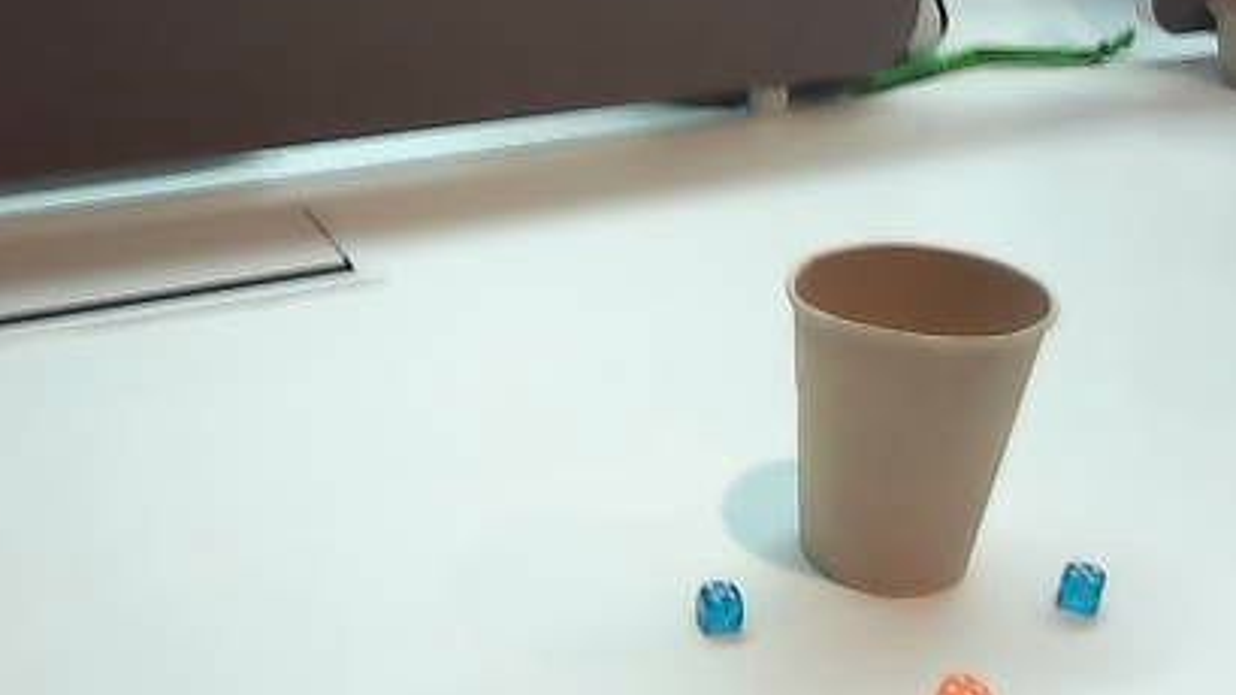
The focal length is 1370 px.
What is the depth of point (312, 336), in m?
0.581
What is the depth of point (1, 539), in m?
0.448
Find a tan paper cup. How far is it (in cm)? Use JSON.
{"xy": [920, 339], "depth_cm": 37.6}
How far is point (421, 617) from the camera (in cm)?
41.2
